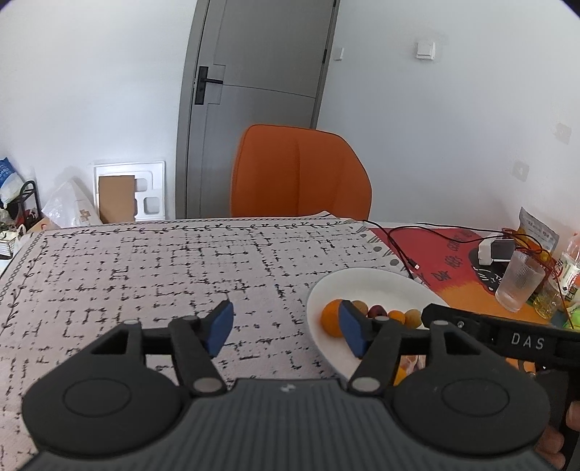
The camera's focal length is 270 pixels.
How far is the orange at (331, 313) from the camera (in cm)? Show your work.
True size ~ 3.8 cm
Edge pixels: (331, 301), (331, 336)
Apparent size = 336 - 301 = 35 px
Distance = focal length * true size / apparent size = 270 * 3.8 / 35 = 29.3 cm
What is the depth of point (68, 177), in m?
1.24
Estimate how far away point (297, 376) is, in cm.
23.9
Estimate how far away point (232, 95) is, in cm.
140.8
